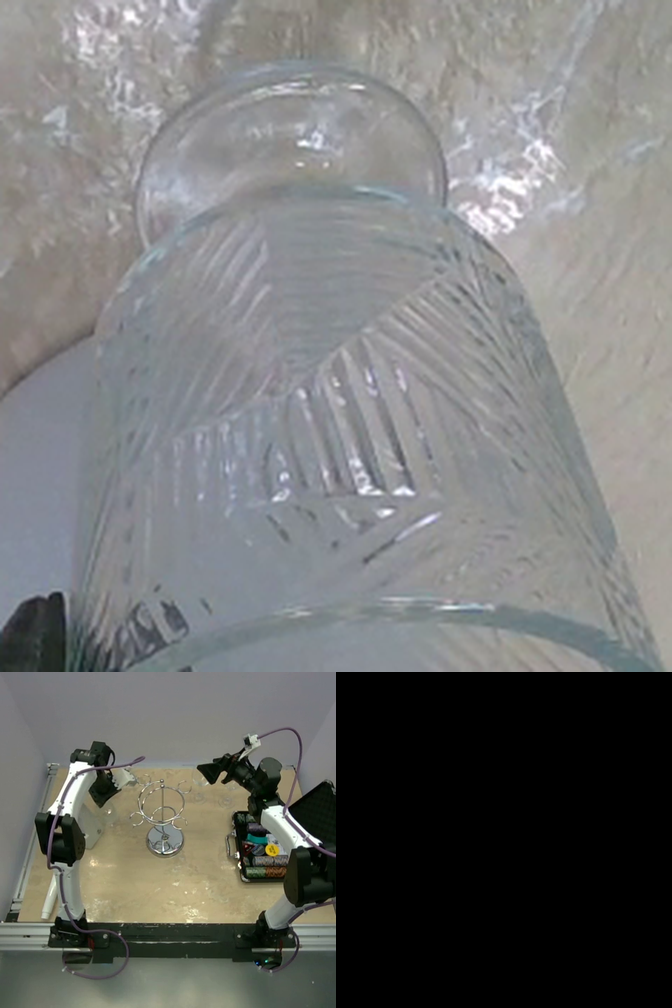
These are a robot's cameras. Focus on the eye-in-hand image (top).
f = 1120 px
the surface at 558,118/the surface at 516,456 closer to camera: The surface at 516,456
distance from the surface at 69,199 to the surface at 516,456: 6 inches
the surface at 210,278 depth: 6 inches
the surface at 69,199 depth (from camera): 10 inches
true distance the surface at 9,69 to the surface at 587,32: 5 inches
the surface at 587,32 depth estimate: 9 inches
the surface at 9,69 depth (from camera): 9 inches
